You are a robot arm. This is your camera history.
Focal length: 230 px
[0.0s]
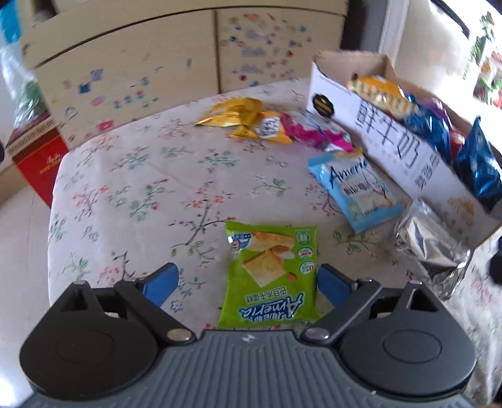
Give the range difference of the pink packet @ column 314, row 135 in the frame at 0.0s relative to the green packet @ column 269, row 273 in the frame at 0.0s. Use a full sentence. With the green packet @ column 269, row 273 in the frame at 0.0s set to zero depth, the pink packet @ column 314, row 135 in the frame at 0.0s sits at 65 millimeters.
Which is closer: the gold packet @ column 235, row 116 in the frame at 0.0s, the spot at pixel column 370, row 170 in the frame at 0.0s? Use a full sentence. Between the spot at pixel column 370, row 170 in the frame at 0.0s and the gold packet @ column 235, row 116 in the frame at 0.0s, the nearer to the camera turns out to be the spot at pixel column 370, row 170 in the frame at 0.0s.
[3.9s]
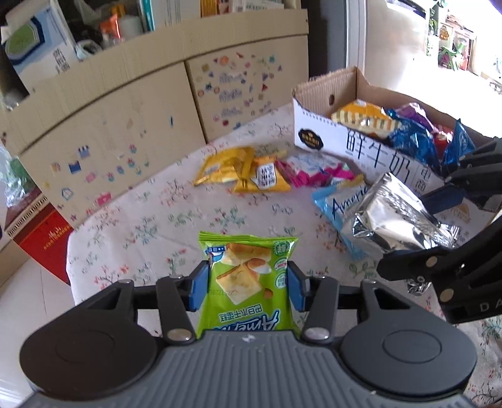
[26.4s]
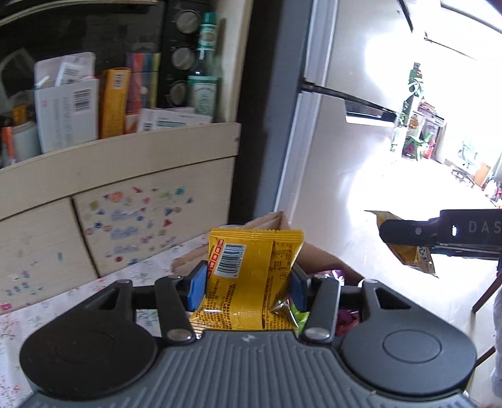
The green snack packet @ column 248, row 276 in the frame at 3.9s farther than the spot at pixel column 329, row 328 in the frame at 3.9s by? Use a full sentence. How much farther the green snack packet @ column 248, row 276 in the frame at 3.9s is than the spot at pixel column 329, row 328 in the frame at 3.9s from the camera: 78 millimeters.
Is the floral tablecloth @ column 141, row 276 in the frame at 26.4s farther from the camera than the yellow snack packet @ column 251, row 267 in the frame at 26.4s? Yes
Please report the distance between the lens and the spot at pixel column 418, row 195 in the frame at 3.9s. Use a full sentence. The camera's distance to the spot at pixel column 418, row 195 in the frame at 3.9s comes out to 203 millimeters.
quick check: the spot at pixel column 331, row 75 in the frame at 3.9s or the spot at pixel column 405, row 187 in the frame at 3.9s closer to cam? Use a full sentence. Looking at the spot at pixel column 331, row 75 in the frame at 3.9s and the spot at pixel column 405, row 187 in the frame at 3.9s, the camera sits closer to the spot at pixel column 405, row 187 in the frame at 3.9s.
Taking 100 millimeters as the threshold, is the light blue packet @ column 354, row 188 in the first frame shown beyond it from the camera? Yes
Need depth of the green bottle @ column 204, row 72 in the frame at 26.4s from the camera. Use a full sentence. The green bottle @ column 204, row 72 in the frame at 26.4s sits 324 millimeters from the camera.
